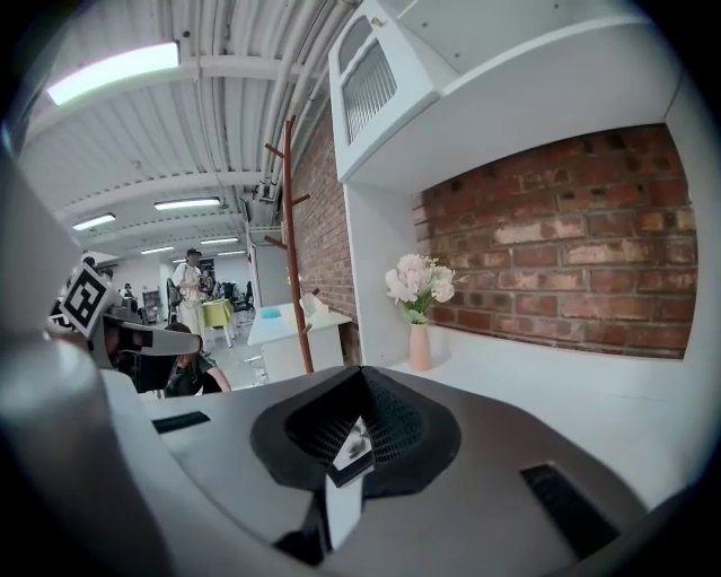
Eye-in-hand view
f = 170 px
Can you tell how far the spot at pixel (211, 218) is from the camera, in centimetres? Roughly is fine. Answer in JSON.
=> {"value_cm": 342}
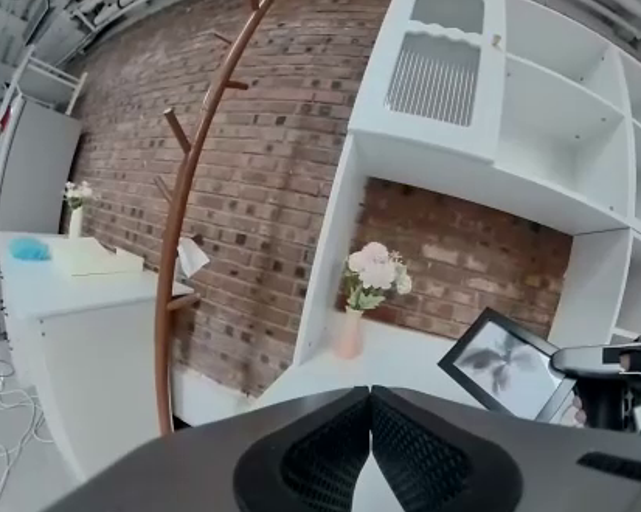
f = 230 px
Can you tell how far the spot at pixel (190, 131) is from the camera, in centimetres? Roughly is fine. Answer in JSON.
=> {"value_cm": 101}
